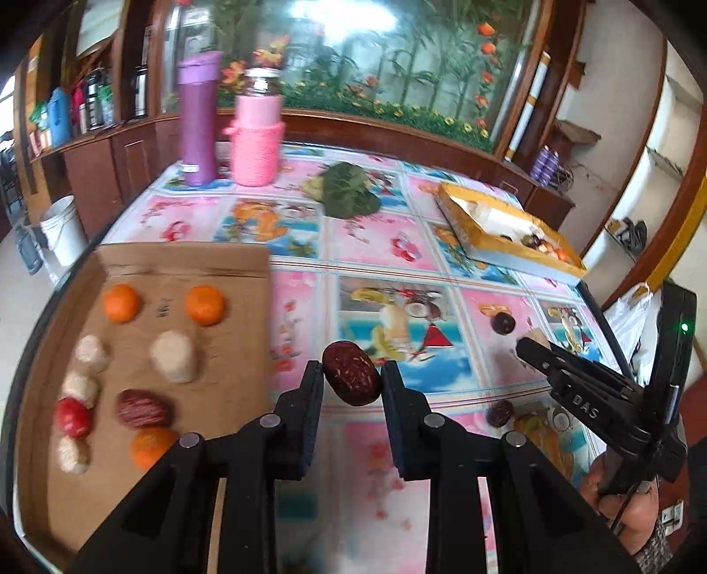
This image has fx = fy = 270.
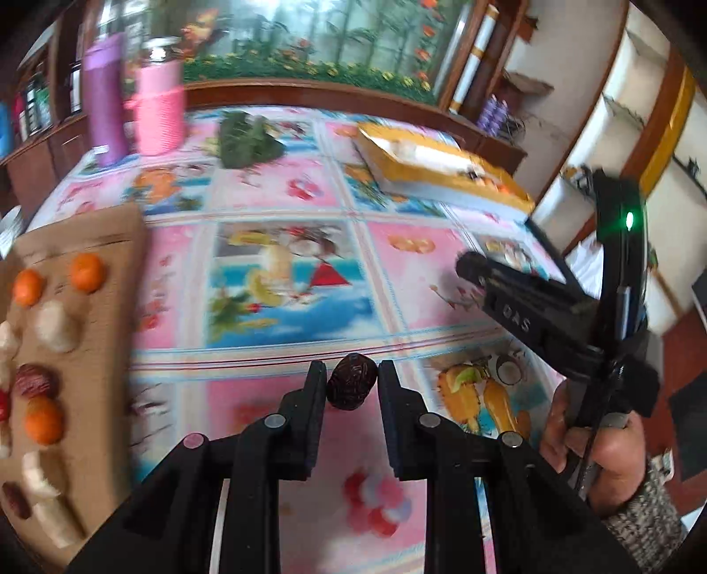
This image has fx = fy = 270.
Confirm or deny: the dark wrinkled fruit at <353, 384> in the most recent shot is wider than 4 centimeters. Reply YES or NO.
NO
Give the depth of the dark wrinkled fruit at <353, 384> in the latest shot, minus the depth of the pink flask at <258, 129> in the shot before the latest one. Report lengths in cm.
-19 centimeters
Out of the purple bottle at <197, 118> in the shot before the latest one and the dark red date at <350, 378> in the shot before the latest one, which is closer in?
the dark red date
